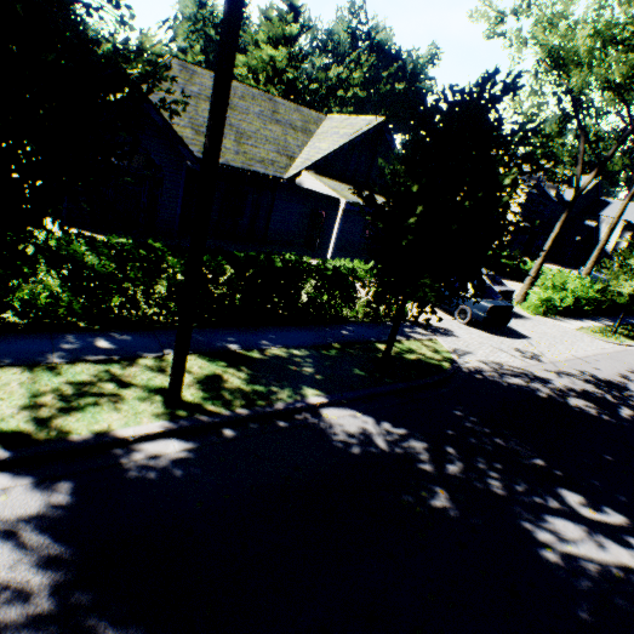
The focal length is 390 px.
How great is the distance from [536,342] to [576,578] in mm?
11229

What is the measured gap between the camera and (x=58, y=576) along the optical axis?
147 inches

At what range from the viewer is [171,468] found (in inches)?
204

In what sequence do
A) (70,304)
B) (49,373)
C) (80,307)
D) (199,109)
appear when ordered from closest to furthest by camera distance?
(49,373) → (80,307) → (70,304) → (199,109)

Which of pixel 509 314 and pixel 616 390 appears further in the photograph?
pixel 509 314

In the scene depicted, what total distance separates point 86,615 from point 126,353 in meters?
4.47

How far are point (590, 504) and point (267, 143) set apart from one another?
1942 cm

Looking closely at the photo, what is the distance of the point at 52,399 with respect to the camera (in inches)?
223

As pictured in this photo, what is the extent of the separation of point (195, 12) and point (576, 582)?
79672mm

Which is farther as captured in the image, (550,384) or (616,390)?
(616,390)

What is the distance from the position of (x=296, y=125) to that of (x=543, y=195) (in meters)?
33.8

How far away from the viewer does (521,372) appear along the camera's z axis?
454 inches

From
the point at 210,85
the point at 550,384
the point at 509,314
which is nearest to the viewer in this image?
the point at 550,384

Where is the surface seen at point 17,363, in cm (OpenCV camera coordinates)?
(-474, 71, 623)

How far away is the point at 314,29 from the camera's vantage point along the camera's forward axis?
66.6m

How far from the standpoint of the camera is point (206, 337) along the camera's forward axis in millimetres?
8594

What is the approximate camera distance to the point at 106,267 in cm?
732

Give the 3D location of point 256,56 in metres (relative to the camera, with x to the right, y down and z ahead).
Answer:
(-7.68, -32.82, 47.03)

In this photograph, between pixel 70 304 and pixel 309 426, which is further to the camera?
pixel 70 304

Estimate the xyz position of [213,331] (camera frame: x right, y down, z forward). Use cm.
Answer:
(-237, 31, 896)

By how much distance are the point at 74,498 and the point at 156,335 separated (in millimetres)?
4085

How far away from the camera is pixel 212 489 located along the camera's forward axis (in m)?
5.04

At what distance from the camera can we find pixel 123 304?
775cm
